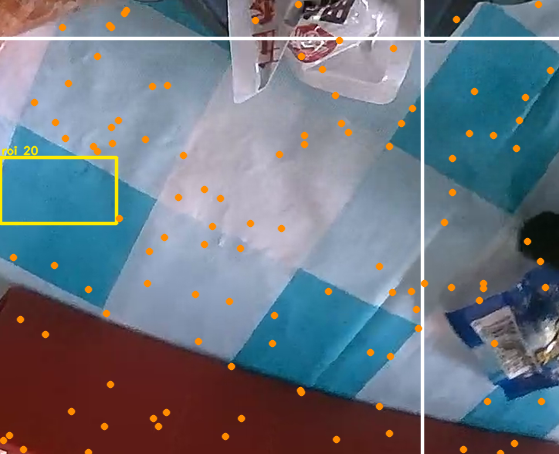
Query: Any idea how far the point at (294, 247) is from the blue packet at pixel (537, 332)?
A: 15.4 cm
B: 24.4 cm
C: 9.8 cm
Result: C
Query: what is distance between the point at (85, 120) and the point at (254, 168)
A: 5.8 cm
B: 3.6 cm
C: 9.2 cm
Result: A
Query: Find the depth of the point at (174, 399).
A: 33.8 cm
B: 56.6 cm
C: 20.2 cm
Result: C
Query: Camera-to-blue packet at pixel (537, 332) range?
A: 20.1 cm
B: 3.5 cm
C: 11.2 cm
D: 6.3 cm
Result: A
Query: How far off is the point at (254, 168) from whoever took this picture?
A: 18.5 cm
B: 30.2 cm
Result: A
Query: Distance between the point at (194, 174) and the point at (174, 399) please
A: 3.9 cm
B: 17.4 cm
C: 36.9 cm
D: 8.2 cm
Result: D
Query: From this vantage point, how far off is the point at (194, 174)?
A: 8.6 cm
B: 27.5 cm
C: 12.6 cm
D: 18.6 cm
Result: D
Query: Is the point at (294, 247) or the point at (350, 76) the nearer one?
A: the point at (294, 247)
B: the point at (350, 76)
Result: B
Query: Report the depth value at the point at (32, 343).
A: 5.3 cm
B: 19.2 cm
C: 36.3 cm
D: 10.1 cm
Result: B
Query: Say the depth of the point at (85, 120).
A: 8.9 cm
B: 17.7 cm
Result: B
